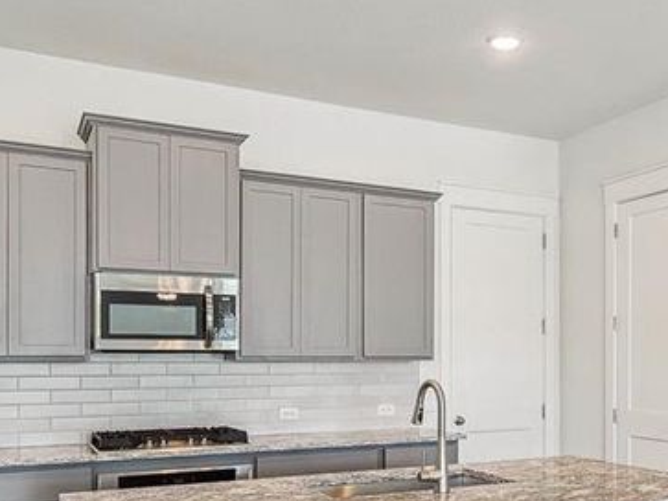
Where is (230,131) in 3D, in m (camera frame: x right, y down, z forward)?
(-0.57, -0.67, 4.94)

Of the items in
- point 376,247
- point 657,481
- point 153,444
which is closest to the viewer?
point 657,481

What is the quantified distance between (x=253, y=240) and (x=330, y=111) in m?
1.17

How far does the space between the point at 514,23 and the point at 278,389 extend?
2.47 metres

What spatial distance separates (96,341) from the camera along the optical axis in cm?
415

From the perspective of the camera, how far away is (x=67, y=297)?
13.8ft

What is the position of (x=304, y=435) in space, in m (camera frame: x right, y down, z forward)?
(-0.16, 1.09, 4.67)

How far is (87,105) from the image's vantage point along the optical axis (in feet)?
15.5

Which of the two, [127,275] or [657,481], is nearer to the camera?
[657,481]

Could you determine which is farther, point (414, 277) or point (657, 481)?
point (414, 277)

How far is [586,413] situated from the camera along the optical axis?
17.6 ft

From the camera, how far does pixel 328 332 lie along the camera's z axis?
474 centimetres

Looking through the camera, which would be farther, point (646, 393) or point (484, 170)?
point (484, 170)

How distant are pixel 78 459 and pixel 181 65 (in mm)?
2206

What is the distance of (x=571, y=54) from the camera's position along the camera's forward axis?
4.28m

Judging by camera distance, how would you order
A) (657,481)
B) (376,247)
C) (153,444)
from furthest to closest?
1. (376,247)
2. (153,444)
3. (657,481)

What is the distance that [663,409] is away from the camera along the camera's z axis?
15.3ft

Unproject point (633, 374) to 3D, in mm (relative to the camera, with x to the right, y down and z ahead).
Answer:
(1945, 798, 4940)

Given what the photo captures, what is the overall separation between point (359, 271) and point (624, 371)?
6.12 ft

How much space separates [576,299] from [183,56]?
9.88 ft

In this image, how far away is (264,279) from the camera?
462 cm

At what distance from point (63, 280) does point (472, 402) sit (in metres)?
2.73

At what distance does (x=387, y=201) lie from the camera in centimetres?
499
